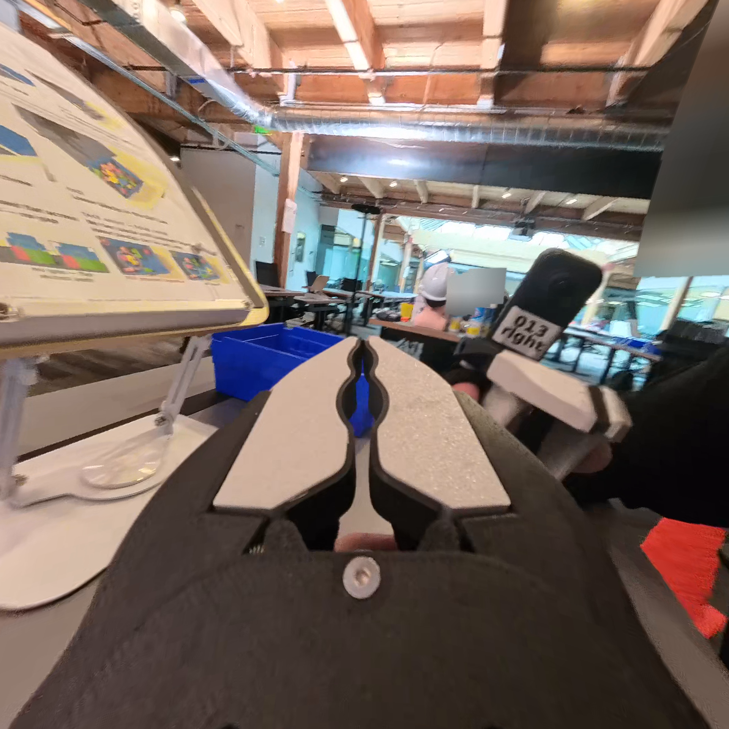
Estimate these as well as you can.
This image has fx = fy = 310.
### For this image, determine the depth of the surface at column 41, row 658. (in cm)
16.6 centimetres.

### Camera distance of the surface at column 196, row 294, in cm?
30.1 centimetres.

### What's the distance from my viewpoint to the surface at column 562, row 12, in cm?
258.5 centimetres.

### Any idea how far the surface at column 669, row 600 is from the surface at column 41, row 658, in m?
0.458 metres.

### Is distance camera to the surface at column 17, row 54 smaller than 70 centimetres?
Yes.

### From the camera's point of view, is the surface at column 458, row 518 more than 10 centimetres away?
No.

